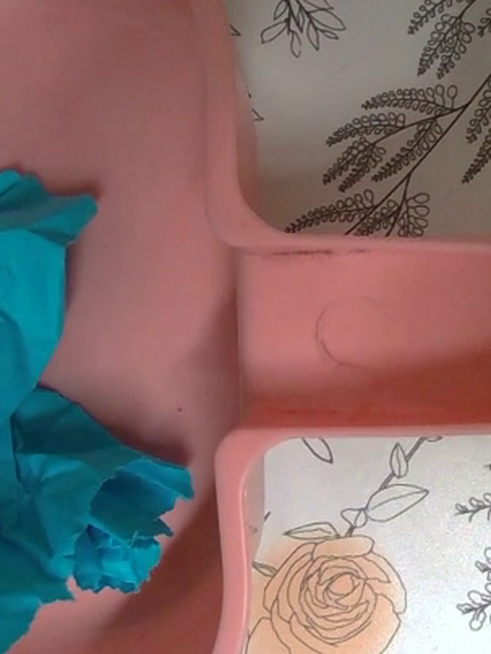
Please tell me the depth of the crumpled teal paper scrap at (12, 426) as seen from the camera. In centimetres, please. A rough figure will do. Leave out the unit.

11

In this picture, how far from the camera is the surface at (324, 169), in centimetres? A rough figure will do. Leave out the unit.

12

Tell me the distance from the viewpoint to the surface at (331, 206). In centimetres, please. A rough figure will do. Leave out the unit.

12

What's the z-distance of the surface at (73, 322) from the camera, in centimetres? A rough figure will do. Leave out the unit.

12

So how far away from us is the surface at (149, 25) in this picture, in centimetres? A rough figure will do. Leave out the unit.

12

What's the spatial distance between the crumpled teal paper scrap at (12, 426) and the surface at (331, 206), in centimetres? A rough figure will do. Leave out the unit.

7

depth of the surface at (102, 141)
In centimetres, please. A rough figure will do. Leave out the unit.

12

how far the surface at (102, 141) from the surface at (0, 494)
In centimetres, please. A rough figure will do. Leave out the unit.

6

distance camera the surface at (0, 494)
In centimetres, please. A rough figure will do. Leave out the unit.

10

